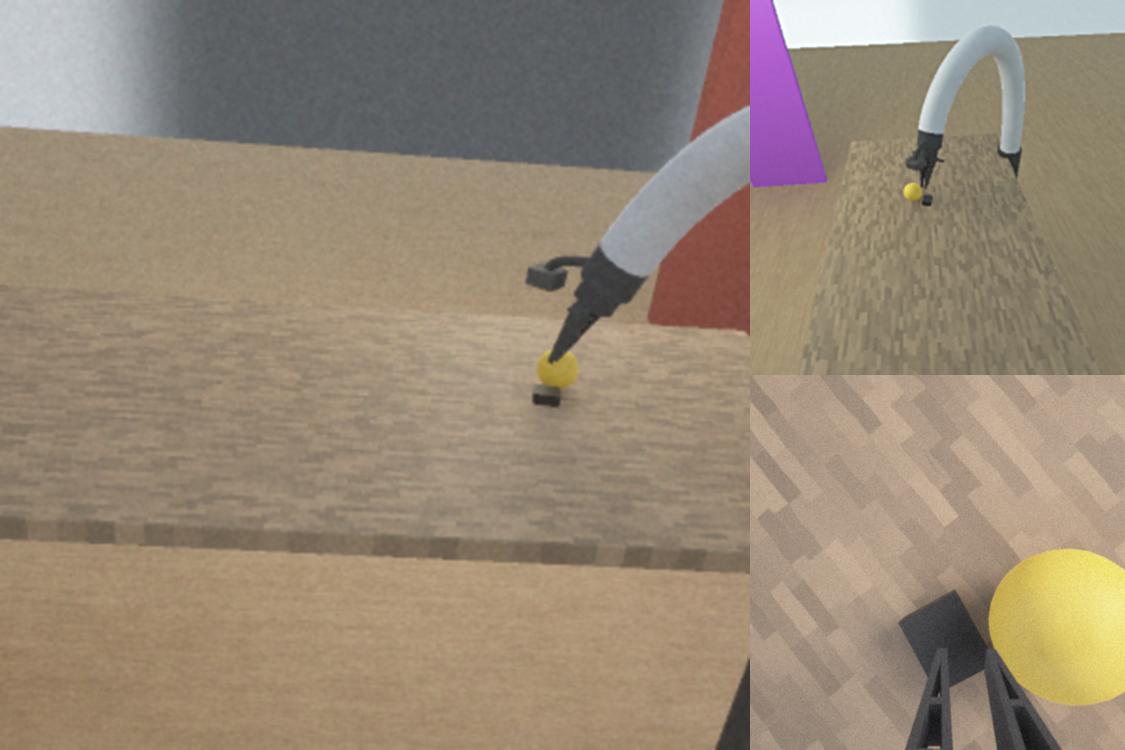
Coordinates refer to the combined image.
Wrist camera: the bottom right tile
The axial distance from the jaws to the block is 4 cm.
